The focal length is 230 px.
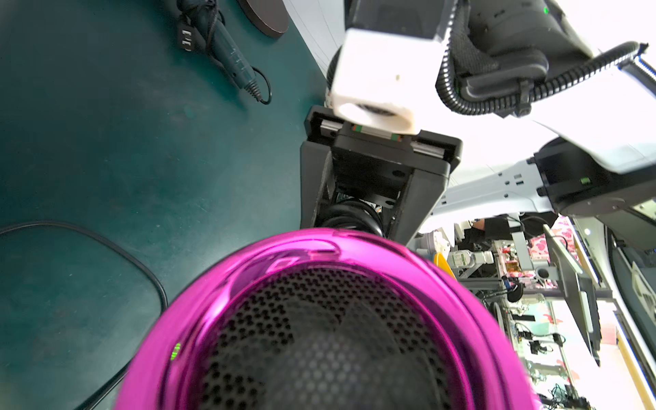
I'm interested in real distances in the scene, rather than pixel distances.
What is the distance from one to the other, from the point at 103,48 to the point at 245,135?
173mm

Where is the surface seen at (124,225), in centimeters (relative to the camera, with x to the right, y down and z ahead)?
(-19.9, 2.6, 22.9)

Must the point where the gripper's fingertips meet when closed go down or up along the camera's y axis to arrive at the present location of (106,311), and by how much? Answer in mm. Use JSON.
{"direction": "down", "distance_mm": 46}

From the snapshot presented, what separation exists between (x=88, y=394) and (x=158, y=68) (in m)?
0.318

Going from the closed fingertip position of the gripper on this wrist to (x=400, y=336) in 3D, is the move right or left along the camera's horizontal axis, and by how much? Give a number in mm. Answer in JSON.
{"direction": "right", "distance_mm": 24}

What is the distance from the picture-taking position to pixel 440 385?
0.064 meters

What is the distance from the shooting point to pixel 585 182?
0.285 metres

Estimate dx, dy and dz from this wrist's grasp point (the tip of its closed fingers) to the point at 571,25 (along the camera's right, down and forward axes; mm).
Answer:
(149, -148, 43)

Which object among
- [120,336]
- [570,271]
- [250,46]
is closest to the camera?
[120,336]

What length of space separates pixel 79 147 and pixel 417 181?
0.977ft

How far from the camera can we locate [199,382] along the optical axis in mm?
63

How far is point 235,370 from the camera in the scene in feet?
0.215

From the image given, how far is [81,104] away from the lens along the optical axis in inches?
8.78

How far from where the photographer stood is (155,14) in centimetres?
29.6

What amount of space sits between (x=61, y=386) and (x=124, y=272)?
3.29 inches

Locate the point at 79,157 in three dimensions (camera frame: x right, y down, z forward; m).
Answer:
(-0.229, -0.035, 0.214)

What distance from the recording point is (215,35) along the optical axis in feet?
1.035

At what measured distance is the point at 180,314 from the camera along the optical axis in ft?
0.227

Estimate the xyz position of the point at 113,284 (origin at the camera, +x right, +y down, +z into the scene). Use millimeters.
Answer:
(-197, 76, 214)

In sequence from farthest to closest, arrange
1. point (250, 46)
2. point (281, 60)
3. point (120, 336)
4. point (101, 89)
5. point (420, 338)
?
point (281, 60), point (250, 46), point (101, 89), point (120, 336), point (420, 338)

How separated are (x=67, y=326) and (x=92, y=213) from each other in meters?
0.089

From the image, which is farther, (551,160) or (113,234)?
(551,160)

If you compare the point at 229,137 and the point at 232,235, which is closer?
the point at 232,235

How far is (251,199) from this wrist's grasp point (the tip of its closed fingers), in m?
0.279

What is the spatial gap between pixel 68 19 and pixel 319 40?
46.7 cm

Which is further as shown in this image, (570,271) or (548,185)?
(570,271)

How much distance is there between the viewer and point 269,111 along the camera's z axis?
415 millimetres
